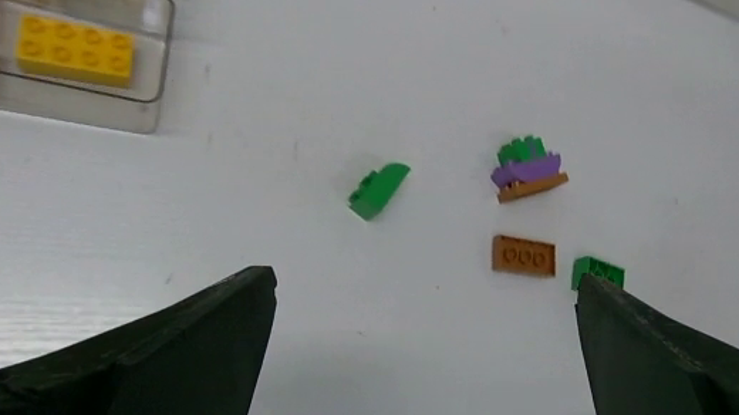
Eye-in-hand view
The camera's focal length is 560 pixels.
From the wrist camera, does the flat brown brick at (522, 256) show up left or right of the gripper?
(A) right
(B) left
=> (A)
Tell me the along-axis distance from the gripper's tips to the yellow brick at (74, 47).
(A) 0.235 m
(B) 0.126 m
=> (A)
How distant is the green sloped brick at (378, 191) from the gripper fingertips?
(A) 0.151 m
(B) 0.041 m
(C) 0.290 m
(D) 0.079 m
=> (C)
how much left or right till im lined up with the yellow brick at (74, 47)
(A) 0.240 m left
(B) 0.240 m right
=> (A)
